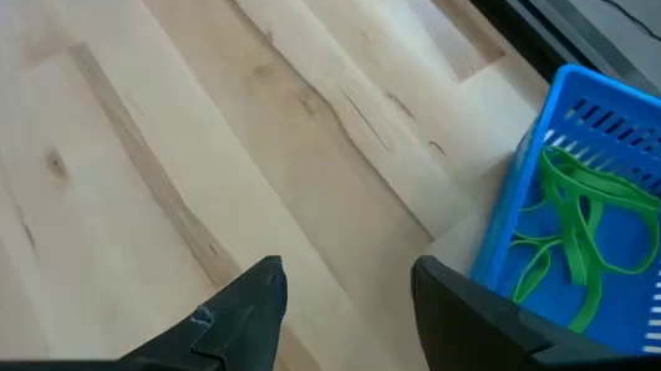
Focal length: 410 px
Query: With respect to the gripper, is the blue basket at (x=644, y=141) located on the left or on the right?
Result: Right!
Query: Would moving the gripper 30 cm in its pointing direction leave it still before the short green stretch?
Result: No.
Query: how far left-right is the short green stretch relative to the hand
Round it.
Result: Approximately 14 cm to the right.
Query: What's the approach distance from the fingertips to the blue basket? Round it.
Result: About 10 cm.
